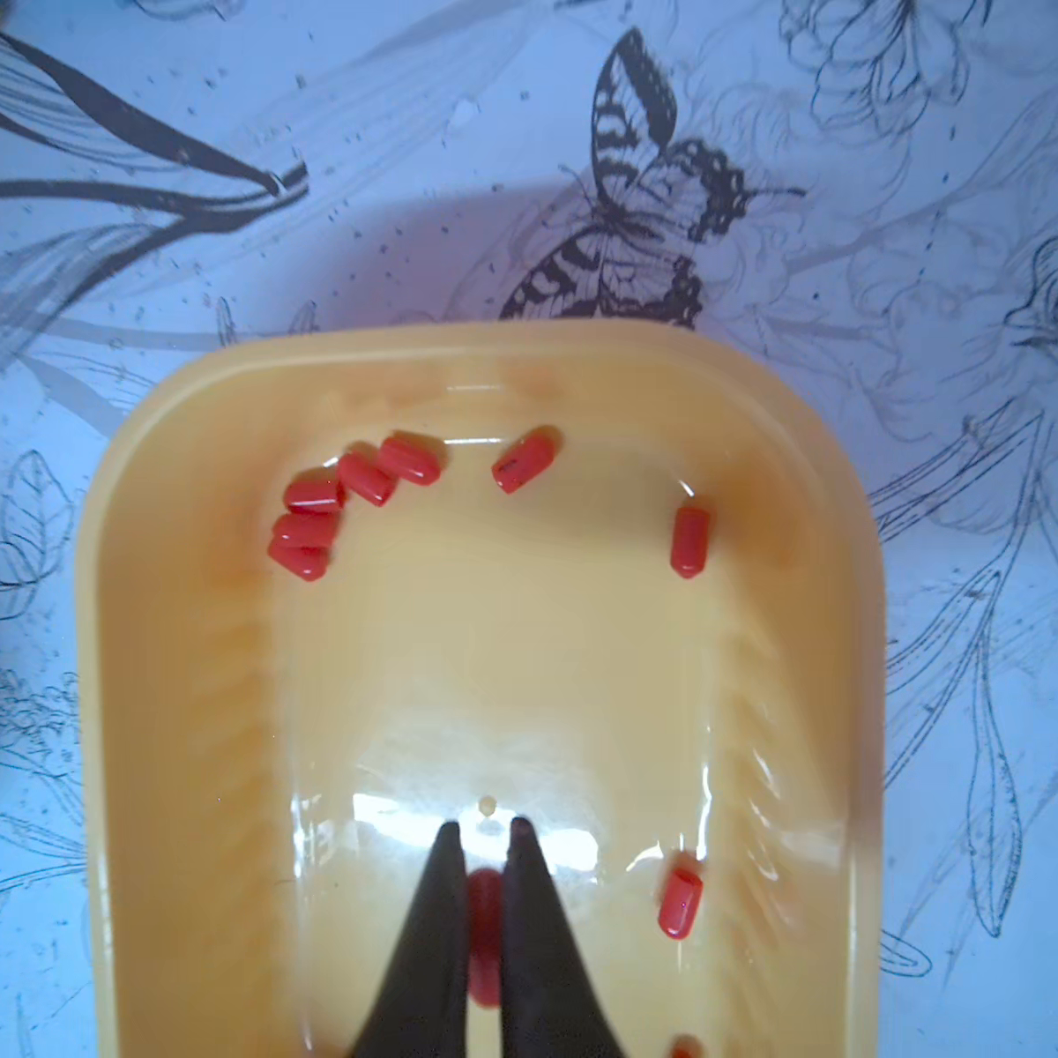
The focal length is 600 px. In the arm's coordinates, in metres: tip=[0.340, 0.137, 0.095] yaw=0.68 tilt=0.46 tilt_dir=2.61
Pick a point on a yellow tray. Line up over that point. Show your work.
Yellow tray: pixel (476, 659)
Where the gripper would land: (534, 685)
Error right in the image ≈ -0.018 m
Error up in the image ≈ 0.007 m
Image right, in the arm's axes = (cos(yaw), sin(yaw)) = (cos(0.68), sin(0.68)) = (0.778, 0.629)
Image up, in the arm's axes = (-sin(yaw), cos(yaw)) = (-0.629, 0.778)
Move = error right × image right + error up × image up = -0.018 × (0.778, 0.629) + 0.007 × (-0.629, 0.778) = (-0.018, -0.006) m
New position = tip + move = (0.340, 0.137) + (-0.018, -0.006) = (0.322, 0.131) m
Distance to move = √((-0.018)² + (-0.006)²) = 0.019 m
Lined up before the move (within 0.02 m)? 0.019 < 0.02, so yes
